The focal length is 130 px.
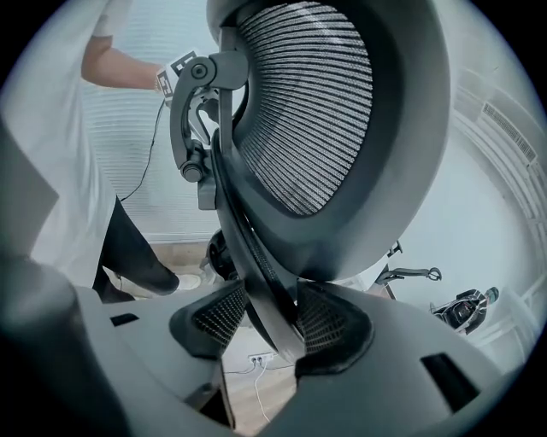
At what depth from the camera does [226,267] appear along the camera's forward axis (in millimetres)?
381

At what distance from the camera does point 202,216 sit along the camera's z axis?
102.2 centimetres

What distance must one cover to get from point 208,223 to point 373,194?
1.197 meters

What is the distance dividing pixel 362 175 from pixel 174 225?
1.241 meters

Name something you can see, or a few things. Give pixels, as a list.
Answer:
- mesh backrest [316, 111]

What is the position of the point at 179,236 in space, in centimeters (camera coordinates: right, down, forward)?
(-82.9, 18.1, 97.4)

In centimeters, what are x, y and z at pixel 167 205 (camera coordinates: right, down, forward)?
(-82.2, -8.5, 83.6)

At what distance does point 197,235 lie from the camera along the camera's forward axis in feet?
3.486

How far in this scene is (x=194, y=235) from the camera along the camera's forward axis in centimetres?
104.2

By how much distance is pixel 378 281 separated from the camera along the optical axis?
134.9cm

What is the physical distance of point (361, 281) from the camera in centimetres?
54.7

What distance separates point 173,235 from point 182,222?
151mm

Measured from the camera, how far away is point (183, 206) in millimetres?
903

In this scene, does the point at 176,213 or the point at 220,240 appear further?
the point at 176,213

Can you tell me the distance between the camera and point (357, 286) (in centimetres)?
56.0

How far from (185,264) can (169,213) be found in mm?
434
